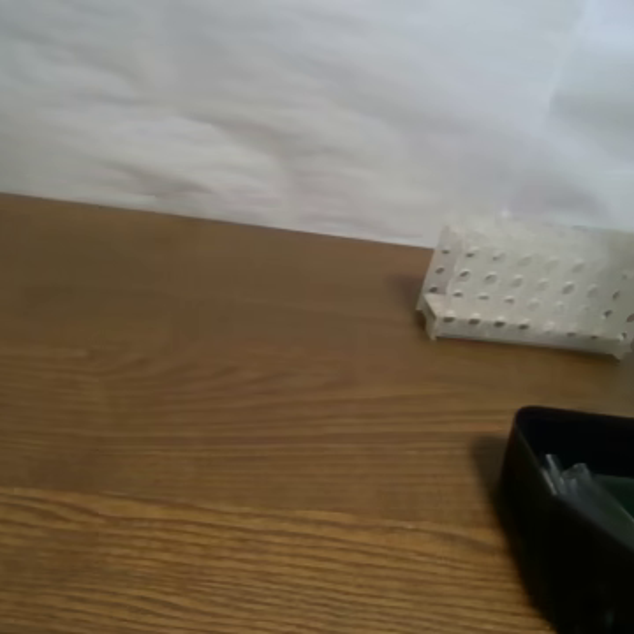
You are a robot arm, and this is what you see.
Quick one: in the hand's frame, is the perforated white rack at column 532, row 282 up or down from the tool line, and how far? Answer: The TCP, moving up or down in the end effector's frame to center on the perforated white rack at column 532, row 282, needs to go 4.2 inches down.
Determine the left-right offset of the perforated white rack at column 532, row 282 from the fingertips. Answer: Roughly 7.9 inches right for the perforated white rack at column 532, row 282.
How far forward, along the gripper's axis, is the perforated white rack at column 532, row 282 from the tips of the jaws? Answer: Looks like 14.5 inches.
